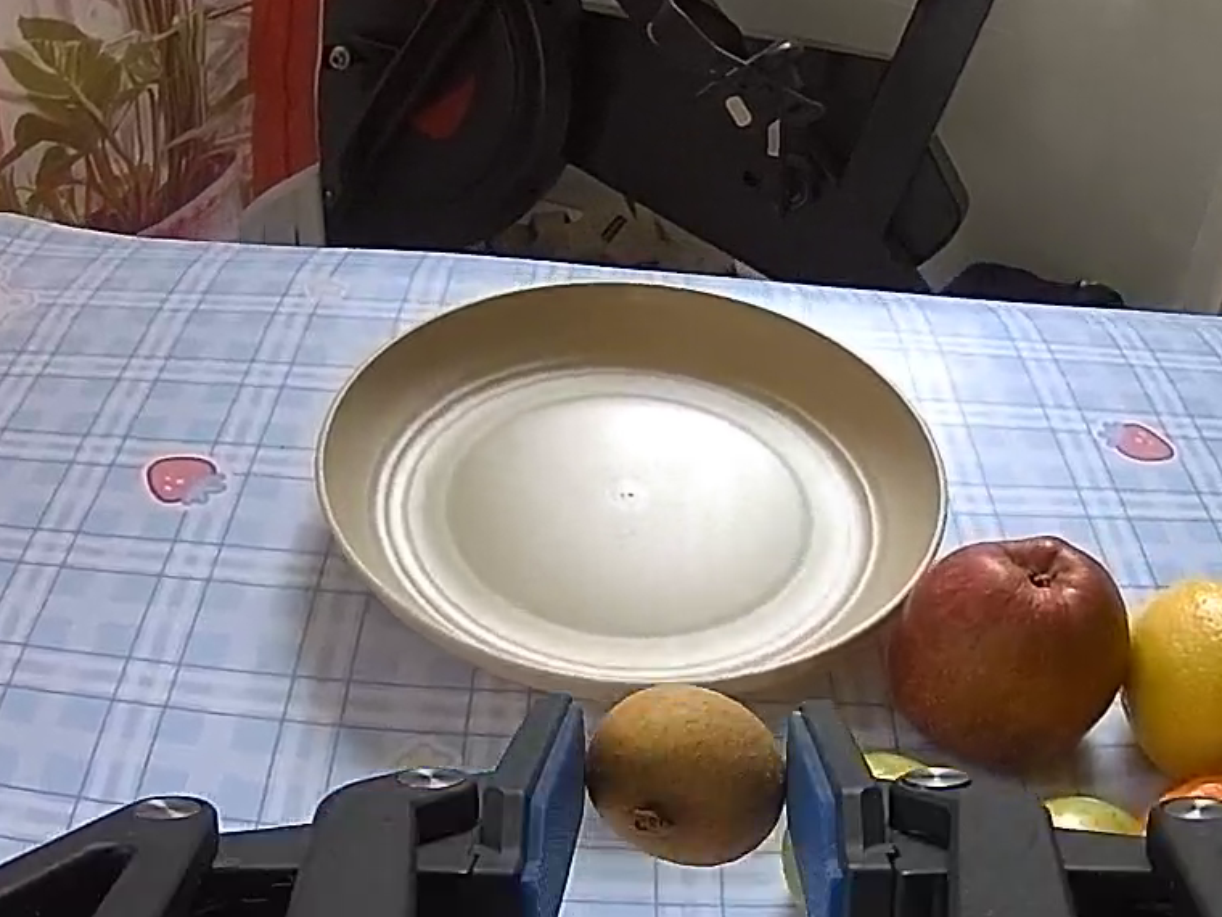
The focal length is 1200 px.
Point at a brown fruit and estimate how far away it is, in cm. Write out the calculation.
Position in the image: (688, 771)
Edges: (685, 686), (685, 866)
Size in the image = 866 - 686 = 180 px
Real size ≈ 2.4 cm
Distance from the camera = focal length * real size / size in the image = 1200 * 2.4 / 180 = 16.0 cm
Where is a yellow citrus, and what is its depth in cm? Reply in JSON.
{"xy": [1219, 679], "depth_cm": 28.5}
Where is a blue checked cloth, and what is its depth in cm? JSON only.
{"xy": [61, 639], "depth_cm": 32.0}
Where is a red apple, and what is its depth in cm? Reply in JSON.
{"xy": [1010, 650], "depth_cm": 29.0}
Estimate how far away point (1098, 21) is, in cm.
118.9
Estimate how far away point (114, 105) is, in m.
0.909
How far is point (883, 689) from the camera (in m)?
0.337
